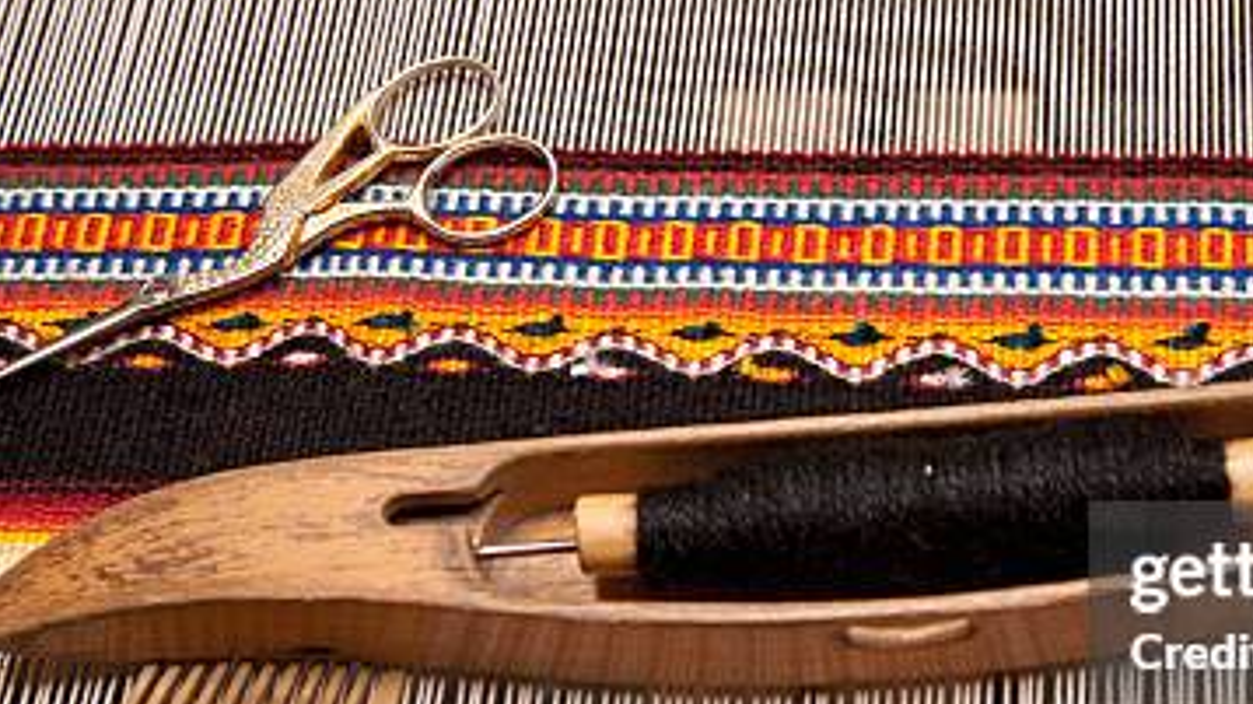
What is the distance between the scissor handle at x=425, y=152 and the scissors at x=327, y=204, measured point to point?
2.1 centimeters
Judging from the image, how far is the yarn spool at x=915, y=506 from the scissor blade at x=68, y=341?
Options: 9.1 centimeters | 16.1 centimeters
16.1 centimeters
